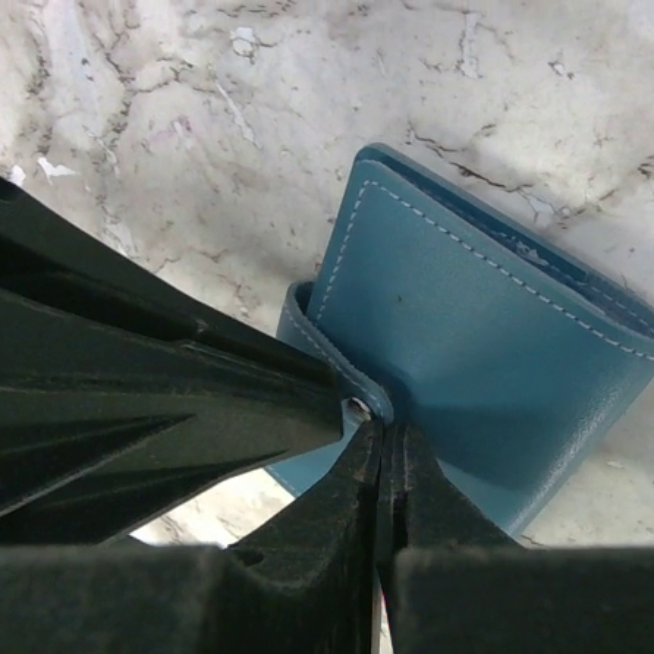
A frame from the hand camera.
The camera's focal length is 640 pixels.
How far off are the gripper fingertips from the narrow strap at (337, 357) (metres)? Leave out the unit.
0.022
